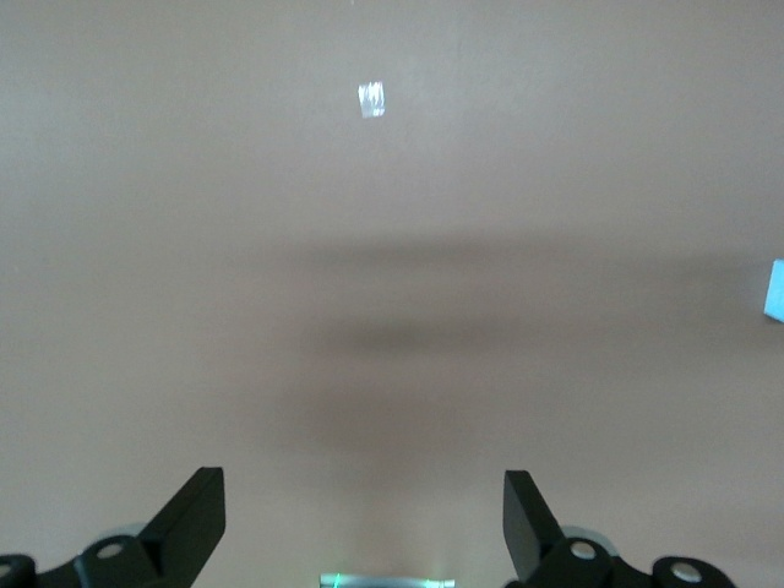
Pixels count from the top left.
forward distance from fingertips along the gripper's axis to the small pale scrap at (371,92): 344 mm
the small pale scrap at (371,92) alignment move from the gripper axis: 15 mm to the left / 245 mm up
